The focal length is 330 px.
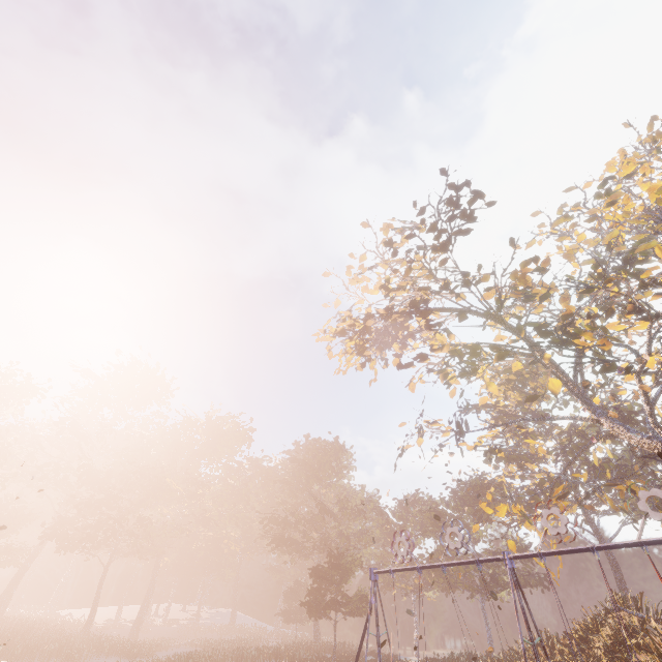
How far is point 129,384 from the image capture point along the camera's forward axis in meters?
63.0

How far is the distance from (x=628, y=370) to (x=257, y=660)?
45.7 metres

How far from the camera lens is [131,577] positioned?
6831 cm

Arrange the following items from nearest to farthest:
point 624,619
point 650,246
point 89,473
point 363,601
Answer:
point 650,246
point 624,619
point 363,601
point 89,473

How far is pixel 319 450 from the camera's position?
57.8 m

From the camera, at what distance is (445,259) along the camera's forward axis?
63.4 ft

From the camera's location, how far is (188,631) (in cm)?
5897

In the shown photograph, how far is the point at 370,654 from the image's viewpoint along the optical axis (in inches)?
1537

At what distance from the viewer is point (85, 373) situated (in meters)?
59.7

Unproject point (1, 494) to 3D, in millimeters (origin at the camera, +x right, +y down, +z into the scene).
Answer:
(-62487, 31096, 62781)

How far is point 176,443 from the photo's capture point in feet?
192

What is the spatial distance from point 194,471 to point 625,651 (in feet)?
207

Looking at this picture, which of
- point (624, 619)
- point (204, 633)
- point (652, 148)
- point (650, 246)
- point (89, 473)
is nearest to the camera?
point (650, 246)

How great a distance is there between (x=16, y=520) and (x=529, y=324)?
6952 cm

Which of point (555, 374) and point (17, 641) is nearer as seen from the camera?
point (555, 374)

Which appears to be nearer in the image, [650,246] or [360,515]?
[650,246]

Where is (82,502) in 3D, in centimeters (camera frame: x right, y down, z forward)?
(-3356, 2310, 4466)

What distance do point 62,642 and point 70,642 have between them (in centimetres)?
279

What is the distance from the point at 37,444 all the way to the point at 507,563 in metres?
62.8

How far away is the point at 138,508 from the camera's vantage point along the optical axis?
49.7 meters

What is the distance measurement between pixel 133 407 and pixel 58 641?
32.6 meters

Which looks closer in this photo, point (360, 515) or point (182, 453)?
point (360, 515)

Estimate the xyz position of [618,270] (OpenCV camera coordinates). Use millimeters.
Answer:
(17019, -3588, 19625)
